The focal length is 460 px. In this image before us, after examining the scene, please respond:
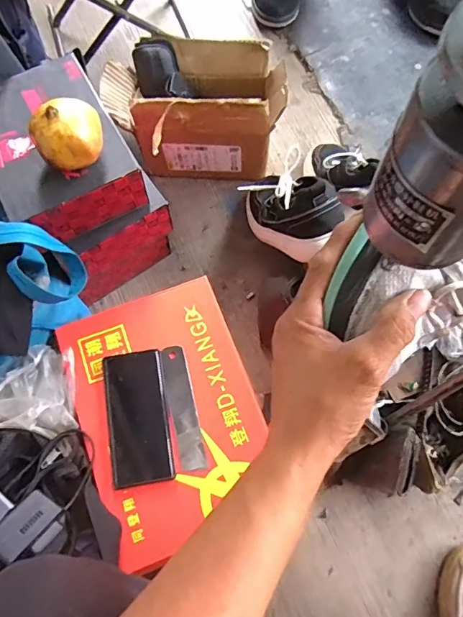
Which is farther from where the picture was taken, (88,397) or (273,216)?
(273,216)

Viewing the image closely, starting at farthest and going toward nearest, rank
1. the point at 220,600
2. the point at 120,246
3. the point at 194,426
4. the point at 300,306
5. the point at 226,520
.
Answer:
1. the point at 120,246
2. the point at 194,426
3. the point at 300,306
4. the point at 226,520
5. the point at 220,600

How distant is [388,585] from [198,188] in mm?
691

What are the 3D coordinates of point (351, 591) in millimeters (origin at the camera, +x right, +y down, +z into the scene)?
(164, 387, 635)

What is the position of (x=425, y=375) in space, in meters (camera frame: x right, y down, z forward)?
(0.280, 0.096, 0.671)

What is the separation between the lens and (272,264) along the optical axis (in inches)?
31.88

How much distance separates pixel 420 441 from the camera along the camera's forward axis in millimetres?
626

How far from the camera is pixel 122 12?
0.773 metres

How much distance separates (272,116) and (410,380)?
43.6 cm

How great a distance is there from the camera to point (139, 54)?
2.276ft

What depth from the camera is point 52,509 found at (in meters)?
0.529

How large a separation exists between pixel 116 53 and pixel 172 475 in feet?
2.544

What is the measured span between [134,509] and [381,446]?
34.5 cm

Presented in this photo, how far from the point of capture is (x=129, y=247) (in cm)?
68.6

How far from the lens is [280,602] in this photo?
62.9 centimetres

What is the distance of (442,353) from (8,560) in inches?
23.39

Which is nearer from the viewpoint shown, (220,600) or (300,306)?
(220,600)

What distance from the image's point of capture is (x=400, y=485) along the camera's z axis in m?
0.613

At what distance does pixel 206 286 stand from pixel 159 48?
36.4 cm

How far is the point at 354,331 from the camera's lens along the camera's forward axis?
0.308 m

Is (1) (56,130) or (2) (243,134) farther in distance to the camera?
(2) (243,134)

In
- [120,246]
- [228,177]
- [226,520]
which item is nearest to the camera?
[226,520]

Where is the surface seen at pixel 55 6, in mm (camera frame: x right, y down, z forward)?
(-346, -593, 913)
